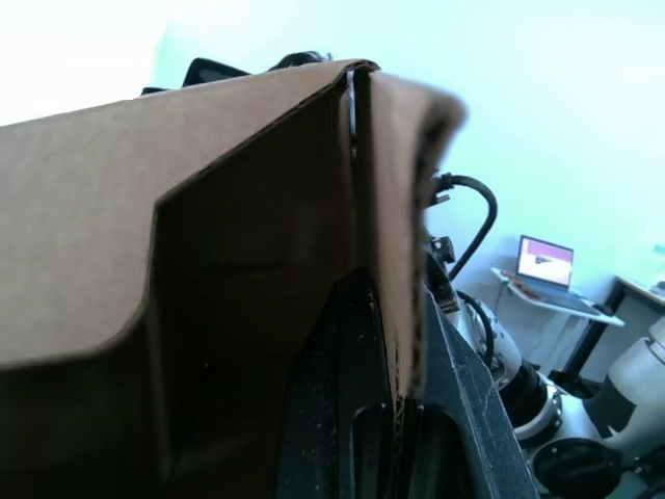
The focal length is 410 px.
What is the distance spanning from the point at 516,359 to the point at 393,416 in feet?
1.051

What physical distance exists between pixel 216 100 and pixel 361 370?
0.049 meters

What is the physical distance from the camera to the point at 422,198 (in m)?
0.062

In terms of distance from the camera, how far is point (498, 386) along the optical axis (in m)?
0.334

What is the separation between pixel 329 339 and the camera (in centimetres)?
6.9

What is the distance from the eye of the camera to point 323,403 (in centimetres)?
6.1

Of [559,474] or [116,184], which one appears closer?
[116,184]

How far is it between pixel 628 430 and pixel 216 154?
399 mm

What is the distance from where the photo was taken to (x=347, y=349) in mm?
68

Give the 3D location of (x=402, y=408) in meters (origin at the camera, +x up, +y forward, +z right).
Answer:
(-0.024, 0.061, 0.010)

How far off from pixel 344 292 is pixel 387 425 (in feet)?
0.082

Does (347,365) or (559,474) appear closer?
(347,365)

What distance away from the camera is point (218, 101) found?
64mm

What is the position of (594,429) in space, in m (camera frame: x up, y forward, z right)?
(-0.153, 0.338, 0.221)

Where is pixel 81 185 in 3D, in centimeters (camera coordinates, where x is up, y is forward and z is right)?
(0.9, 6.1, -3.8)

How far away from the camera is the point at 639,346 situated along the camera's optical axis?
1.099 ft

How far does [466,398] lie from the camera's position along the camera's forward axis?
0.062 metres

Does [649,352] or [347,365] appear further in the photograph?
[649,352]

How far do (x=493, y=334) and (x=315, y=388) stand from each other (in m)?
0.305

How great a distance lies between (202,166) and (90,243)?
0.019 m

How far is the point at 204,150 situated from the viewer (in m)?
0.063
